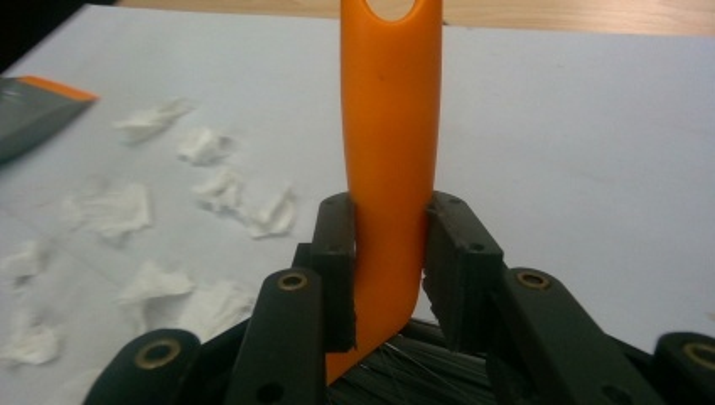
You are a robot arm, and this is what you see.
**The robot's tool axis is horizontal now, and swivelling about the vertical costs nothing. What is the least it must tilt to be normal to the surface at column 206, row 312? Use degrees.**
87

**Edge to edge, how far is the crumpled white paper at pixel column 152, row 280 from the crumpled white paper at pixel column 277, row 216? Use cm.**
5

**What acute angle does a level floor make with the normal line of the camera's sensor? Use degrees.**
54

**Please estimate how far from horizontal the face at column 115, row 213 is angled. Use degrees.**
4

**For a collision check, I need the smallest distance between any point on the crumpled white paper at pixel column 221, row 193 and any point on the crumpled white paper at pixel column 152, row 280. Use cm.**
5

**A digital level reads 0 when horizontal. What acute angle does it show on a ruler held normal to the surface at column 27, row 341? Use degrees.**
79

